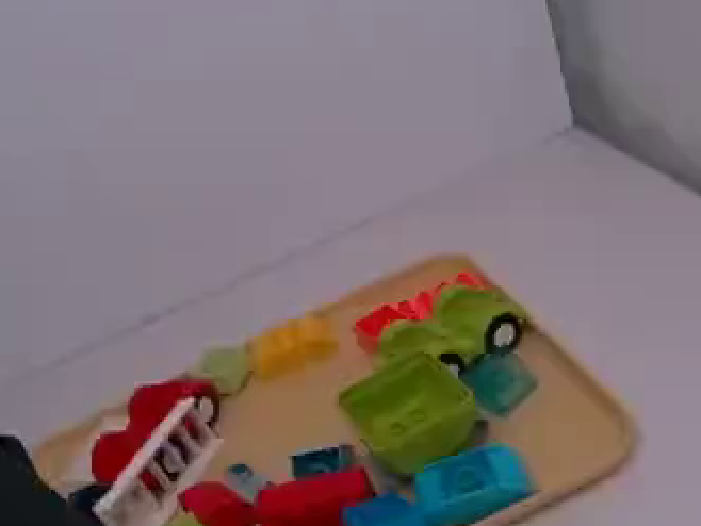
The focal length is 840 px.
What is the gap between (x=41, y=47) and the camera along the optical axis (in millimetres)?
651

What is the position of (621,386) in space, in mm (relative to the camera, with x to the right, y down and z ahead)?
(159, 73, 490)

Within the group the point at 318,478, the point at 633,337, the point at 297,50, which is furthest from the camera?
the point at 297,50

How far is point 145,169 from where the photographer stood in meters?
0.710

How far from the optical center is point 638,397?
0.479 m

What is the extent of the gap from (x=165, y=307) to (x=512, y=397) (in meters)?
0.376

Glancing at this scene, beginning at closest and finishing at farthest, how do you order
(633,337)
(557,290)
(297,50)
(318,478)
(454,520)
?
(454,520) < (318,478) < (633,337) < (557,290) < (297,50)

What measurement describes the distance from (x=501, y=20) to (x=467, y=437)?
409 mm

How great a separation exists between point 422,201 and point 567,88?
18.6 cm

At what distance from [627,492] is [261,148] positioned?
43.4 cm

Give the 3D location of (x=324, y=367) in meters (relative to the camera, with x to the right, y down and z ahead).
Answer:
(-0.019, 0.075, 0.600)

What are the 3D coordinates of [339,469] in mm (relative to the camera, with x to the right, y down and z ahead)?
(-6, 117, 468)

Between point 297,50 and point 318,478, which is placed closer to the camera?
point 318,478

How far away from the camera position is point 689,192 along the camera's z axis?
0.641m

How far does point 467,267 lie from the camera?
0.644 meters

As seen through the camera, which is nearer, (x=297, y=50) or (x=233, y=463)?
(x=233, y=463)

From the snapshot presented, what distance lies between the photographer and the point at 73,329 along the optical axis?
0.750m

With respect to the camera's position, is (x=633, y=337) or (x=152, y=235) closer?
(x=633, y=337)

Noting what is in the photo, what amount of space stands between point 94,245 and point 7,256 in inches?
2.87

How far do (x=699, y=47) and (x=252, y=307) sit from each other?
40.1cm

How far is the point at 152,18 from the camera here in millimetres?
664

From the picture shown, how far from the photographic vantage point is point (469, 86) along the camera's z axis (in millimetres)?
757

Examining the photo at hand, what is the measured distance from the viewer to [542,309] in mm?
579
